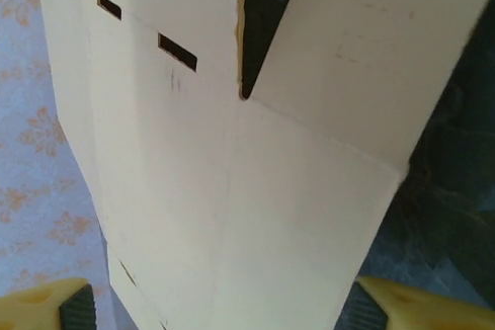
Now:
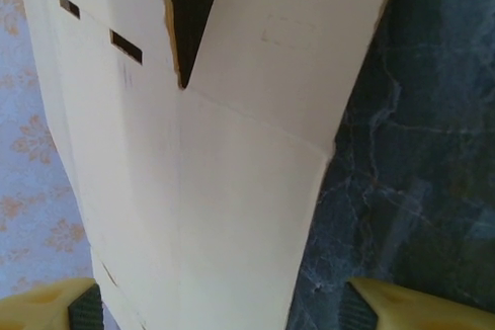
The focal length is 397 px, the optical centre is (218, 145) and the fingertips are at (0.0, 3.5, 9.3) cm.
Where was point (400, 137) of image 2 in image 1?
[458, 141]
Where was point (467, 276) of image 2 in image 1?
out of view
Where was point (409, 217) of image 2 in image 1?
[461, 217]
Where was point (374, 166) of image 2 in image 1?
[426, 168]
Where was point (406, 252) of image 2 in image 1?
[455, 251]
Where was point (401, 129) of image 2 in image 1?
[459, 133]
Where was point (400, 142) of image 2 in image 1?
[457, 145]
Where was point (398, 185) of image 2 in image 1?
[451, 187]
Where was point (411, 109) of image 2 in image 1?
[473, 115]
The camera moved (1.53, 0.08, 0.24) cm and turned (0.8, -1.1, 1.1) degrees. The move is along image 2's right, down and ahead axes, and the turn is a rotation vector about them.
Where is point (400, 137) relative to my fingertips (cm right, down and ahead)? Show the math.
Same point in image 1: (458, 141)
Lens distortion: small
With the camera's turn undone = (458, 141) rotated by (-0.8, 1.1, -1.1) degrees = (468, 142)
Disparity in x = 468 - 400 = 68 px
Pixels from centre = 468 - 218 = 250 px
Depth = (focal length * move right - pixels from centre * move ahead) / disparity = (397 * 1.53 - 250 * 0.24) / 68 = (607.41 - 60) / 68 = 547.41 / 68 = 8.1 cm
Right of the camera = (x - centre x) * depth / focal length = (400 - 218) * 8.1 / 397 = 3.7 cm
Down from the camera = (y - centre y) * depth / focal length = (137 - 145) * 8.1 / 397 = -0.2 cm
Offset = (right, down, depth) - fingertips = (3.7, -0.2, 8.1) - (0.0, 3.5, 9.3) = (3.7, -3.7, -1.2) cm
Would closing now pinch that exact spot? no
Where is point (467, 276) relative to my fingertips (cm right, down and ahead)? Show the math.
Same point in image 1: out of view, so can't triangulate
Estimated depth ~ 7.5 cm
Right of the camera = (x - centre x) * depth / focal length = (467 - 218) * 7.5 / 397 = 4.7 cm
Down from the camera = (y - centre y) * depth / focal length = (276 - 145) * 7.5 / 397 = 2.5 cm
Offset = (right, down, depth) - fingertips = (4.7, 2.5, 7.5) - (0.0, 3.5, 9.3) = (4.7, -1.0, -1.8) cm
Would closing now pinch that exact spot? maybe
